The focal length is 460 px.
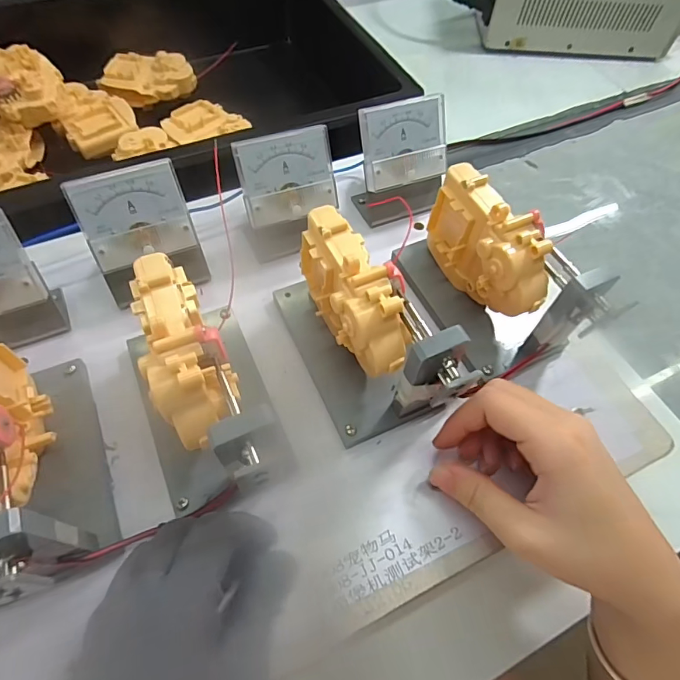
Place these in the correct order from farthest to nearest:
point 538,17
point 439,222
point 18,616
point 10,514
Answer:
point 538,17 → point 439,222 → point 18,616 → point 10,514

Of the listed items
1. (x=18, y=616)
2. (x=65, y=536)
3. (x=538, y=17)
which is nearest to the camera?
(x=65, y=536)

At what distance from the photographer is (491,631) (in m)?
0.290

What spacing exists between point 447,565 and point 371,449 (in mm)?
73

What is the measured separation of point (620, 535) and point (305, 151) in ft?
0.932

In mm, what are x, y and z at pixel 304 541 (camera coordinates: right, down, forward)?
(-19, 107, 241)

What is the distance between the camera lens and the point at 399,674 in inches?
11.14

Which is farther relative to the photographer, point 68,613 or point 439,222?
point 439,222

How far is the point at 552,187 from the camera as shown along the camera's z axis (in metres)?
0.500

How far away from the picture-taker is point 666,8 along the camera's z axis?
57.4cm

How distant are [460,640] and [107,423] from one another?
0.260 m

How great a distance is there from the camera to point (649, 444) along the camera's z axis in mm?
279

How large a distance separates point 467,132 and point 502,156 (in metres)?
0.060

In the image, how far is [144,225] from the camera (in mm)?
290

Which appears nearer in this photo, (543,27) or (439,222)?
(439,222)

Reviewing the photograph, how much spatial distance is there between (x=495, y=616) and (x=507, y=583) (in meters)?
0.022

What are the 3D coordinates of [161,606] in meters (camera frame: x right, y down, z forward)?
(-0.069, 0.103, 0.176)

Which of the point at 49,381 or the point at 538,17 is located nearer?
the point at 49,381

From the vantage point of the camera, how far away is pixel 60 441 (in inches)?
10.19

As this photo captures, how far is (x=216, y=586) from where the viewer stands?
0.619 feet

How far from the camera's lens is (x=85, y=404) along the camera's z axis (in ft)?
0.906

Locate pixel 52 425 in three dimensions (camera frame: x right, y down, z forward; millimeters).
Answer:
(-165, 49, 261)

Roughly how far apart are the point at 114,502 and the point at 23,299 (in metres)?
0.134
